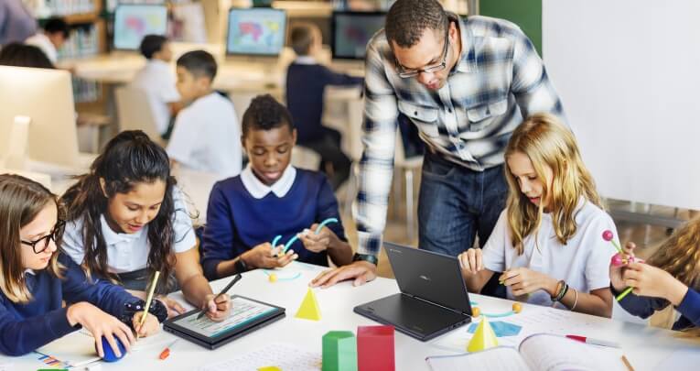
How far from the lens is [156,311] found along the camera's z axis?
1.83 metres

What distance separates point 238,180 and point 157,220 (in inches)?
19.0

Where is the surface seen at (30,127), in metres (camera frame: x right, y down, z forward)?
(-1.19, -0.21, 3.06)

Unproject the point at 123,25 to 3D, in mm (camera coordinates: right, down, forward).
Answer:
(-1765, -1250, 6402)

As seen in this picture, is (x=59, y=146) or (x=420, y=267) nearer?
(x=420, y=267)

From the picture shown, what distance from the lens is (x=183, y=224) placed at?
2.18 metres

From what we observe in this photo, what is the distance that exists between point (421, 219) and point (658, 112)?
798mm

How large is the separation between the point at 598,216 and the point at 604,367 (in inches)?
24.3

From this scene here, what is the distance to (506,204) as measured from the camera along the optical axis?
240 cm

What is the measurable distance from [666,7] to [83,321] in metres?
1.85

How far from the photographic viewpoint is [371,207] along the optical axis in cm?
236

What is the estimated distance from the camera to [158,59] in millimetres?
5254

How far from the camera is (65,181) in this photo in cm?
310

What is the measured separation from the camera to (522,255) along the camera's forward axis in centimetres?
211

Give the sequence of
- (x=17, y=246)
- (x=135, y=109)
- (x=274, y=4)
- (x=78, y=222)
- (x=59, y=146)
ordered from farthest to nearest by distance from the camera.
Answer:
1. (x=274, y=4)
2. (x=135, y=109)
3. (x=59, y=146)
4. (x=78, y=222)
5. (x=17, y=246)

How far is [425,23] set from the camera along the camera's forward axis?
6.38 ft

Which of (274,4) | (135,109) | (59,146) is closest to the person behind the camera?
(59,146)

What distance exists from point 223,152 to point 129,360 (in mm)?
2158

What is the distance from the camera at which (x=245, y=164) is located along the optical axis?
465 centimetres

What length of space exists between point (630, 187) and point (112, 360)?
175cm

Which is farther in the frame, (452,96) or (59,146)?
(59,146)

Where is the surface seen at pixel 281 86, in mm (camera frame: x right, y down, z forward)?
(-478, -688, 5707)
